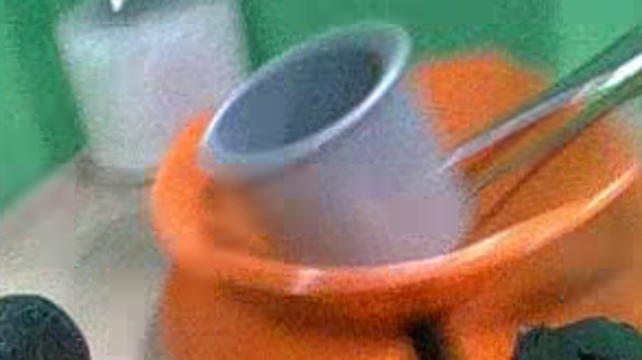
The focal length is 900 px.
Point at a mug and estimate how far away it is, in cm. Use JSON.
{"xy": [328, 149], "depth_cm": 30.1}
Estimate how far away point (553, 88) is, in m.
0.367
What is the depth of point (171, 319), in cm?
36.9
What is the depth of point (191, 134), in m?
0.406
